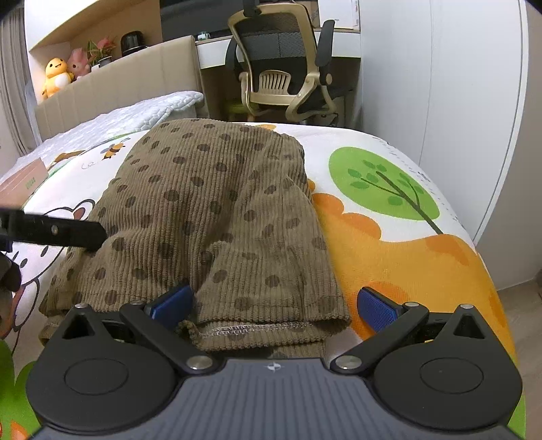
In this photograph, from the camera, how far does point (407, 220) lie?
201 mm

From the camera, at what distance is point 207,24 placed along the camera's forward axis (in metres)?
1.225

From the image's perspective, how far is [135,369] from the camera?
46 millimetres

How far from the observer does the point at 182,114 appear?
988 millimetres

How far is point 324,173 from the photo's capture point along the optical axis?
0.864 feet

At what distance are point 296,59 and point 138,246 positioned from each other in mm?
1282

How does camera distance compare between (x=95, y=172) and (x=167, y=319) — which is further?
(x=95, y=172)

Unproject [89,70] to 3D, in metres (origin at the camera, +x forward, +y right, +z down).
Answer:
(1.362, -1.565, -1.344)

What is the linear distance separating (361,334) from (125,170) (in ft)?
0.677

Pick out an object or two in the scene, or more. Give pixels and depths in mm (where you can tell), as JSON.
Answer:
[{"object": "beige office chair", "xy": [288, 78], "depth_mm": 1018}, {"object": "cartoon-print bedsheet", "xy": [407, 244], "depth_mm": 176}, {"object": "cardboard box", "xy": [24, 183]}, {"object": "quilted white blanket", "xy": [136, 115], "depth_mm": 802}]

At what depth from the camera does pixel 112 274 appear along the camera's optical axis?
11.5cm

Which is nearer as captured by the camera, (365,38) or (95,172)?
(95,172)

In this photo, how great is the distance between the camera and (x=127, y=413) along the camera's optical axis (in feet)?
0.107

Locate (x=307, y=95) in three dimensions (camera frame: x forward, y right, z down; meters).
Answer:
(0.988, 0.140, -0.588)

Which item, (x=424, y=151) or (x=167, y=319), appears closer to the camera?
(x=167, y=319)

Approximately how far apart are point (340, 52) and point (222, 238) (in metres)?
1.474

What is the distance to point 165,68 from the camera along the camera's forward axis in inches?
43.99

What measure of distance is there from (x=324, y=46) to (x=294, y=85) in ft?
0.857
